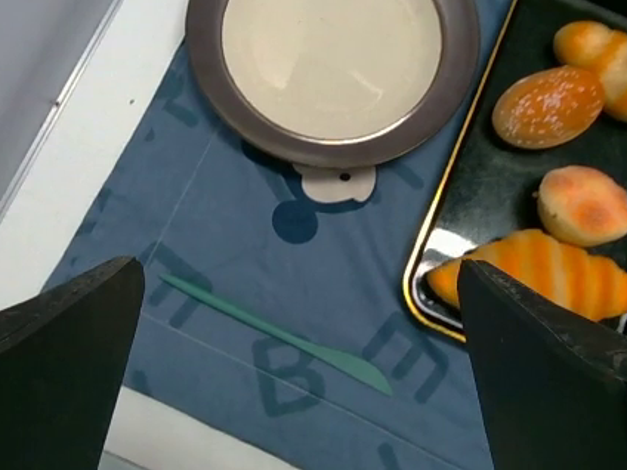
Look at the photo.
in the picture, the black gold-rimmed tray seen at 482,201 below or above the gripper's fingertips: Above.
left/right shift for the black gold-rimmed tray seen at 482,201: 130 millimetres to the right.
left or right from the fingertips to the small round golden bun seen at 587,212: Right.
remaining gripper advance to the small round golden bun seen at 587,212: 171 millimetres.
